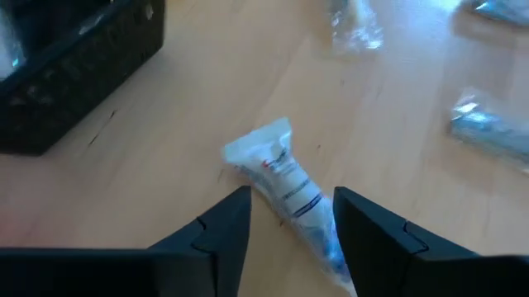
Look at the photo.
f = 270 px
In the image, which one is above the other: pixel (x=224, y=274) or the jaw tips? the jaw tips
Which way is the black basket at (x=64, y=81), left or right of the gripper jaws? left
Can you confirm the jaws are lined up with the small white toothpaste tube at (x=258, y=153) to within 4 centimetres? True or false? true
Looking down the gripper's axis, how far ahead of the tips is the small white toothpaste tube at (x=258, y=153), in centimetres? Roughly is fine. 2 centimetres
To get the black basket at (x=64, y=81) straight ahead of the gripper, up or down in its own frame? up
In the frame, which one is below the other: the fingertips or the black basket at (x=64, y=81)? the fingertips
